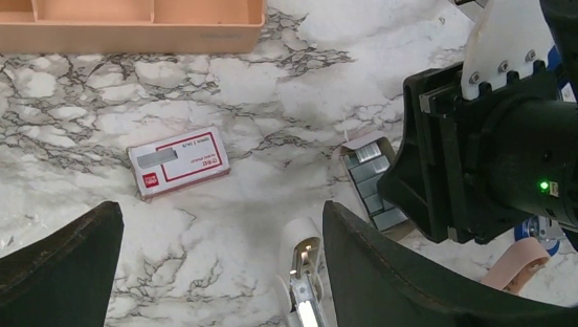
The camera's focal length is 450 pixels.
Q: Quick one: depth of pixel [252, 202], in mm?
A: 345 mm.
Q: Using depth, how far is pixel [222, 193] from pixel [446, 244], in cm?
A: I get 18.5 cm.
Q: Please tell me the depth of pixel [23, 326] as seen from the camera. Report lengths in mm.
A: It's roughly 76 mm from the lens.
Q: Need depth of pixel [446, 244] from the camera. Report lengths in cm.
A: The camera is 37.8 cm from pixel [446, 244].
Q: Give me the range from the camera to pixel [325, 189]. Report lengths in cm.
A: The depth is 36.3 cm.
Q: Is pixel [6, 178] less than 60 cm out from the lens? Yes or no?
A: Yes.
